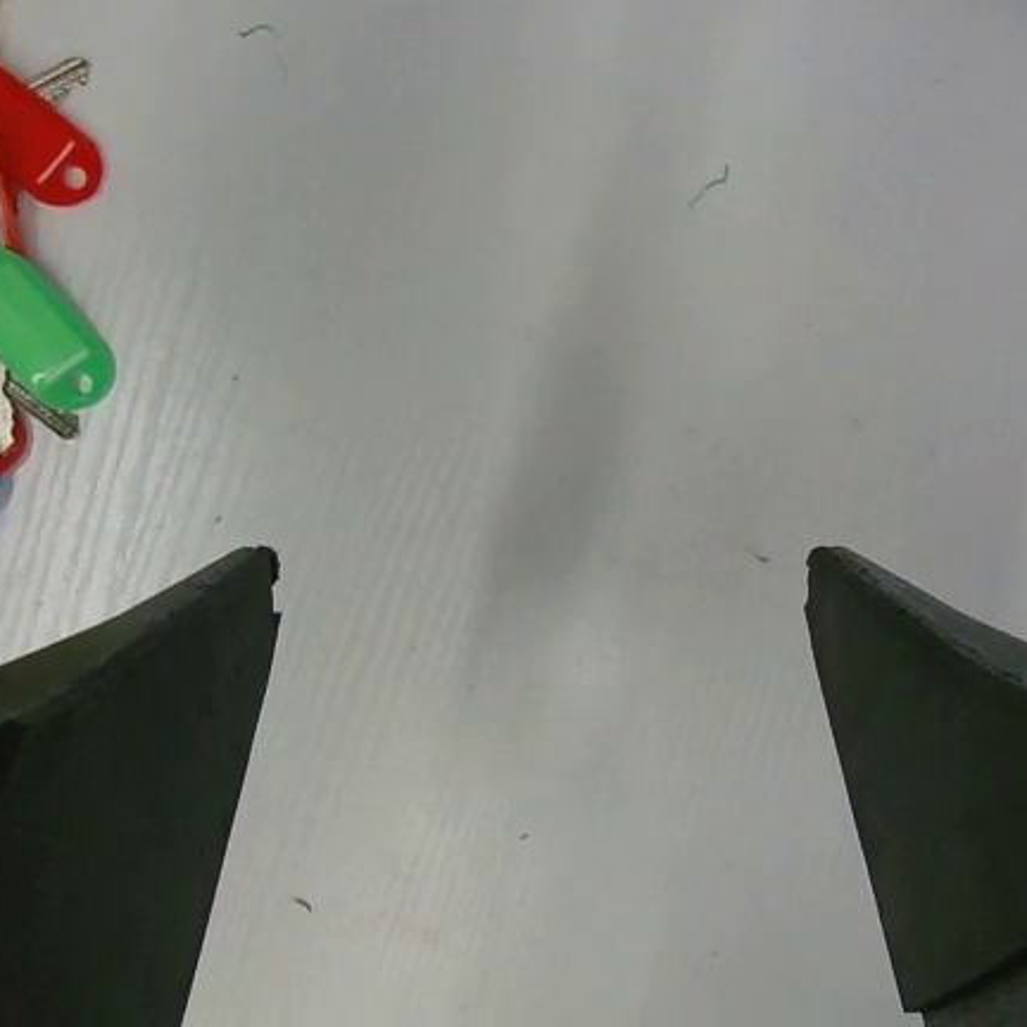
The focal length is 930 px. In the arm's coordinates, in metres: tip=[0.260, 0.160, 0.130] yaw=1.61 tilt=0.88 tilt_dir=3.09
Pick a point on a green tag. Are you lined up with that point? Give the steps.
Green tag: pixel (1, 295)
Spot straight below the gripper: (501, 512)
Gap right in the picture ≈ -0.130 m
Gap up in the picture ≈ 0.059 m
Picture right, in the arm's axes = (cos(yaw), sin(yaw)) = (cos(1.61), sin(1.61)) = (-0.039, 0.999)
Picture up, in the arm's axes = (-sin(yaw), cos(yaw)) = (-0.999, -0.039)
Move = gap right × picture right + gap up × picture up = -0.130 × (-0.039, 0.999) + 0.059 × (-0.999, -0.039) = (-0.054, -0.132) m
Target = tip + move = (0.260, 0.160) + (-0.054, -0.132) = (0.206, 0.028) m
Length of the move = √((-0.054)² + (-0.132)²) = 0.143 m
Lined up (within 0.02 m)? 0.143 ≥ 0.02, so no
